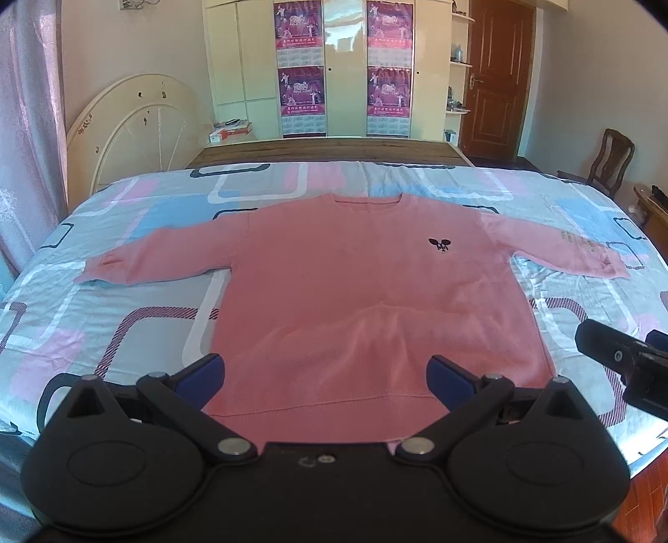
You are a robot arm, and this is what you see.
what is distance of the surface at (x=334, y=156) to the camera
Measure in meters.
1.91 m.

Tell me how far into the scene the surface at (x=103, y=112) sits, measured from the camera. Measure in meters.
0.98 m.

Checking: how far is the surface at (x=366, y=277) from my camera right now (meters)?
0.51 m.

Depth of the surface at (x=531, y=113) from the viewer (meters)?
2.69 m.

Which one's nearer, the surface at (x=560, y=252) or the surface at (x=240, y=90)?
The surface at (x=560, y=252).

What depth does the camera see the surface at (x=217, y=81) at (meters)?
2.23 m.

